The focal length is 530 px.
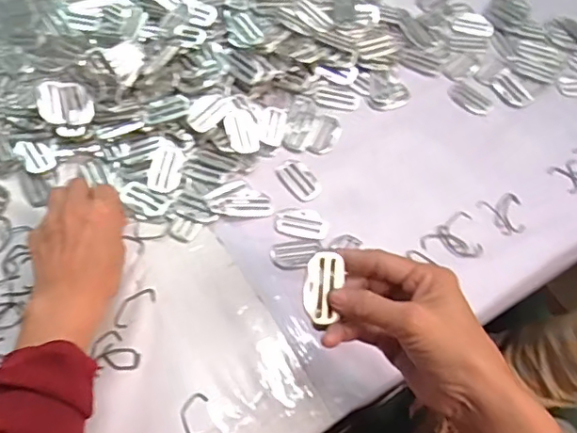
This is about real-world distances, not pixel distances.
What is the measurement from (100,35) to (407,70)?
0.338 m

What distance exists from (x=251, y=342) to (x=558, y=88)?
1.420 feet

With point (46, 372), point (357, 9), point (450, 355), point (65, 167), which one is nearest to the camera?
point (450, 355)

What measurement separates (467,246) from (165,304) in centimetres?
27.9

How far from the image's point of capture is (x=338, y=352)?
0.440 meters

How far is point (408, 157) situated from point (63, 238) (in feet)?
1.085

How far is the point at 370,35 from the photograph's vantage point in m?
0.594

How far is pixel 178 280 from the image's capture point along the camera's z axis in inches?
18.83

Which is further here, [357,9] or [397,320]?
[357,9]

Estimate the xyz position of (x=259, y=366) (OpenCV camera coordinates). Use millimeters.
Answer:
(-24, 125, 443)

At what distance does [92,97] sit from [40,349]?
0.284 meters

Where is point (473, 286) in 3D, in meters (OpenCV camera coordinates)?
(0.163, 0.062, 0.464)

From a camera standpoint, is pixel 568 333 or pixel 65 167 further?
pixel 568 333

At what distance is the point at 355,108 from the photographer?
569mm

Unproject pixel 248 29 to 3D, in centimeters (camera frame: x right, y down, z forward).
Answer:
(-4.3, -19.8, 57.0)

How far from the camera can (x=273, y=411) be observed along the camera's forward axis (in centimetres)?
42.6

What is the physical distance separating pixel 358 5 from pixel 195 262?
1.141 feet

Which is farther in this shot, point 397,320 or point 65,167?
point 65,167

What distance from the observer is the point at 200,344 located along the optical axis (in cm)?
44.8

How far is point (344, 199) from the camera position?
51.7 cm

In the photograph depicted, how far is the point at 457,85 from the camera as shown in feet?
1.934

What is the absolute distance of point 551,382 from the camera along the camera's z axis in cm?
76.1

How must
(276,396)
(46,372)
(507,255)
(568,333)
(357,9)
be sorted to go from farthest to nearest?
1. (568,333)
2. (357,9)
3. (507,255)
4. (276,396)
5. (46,372)
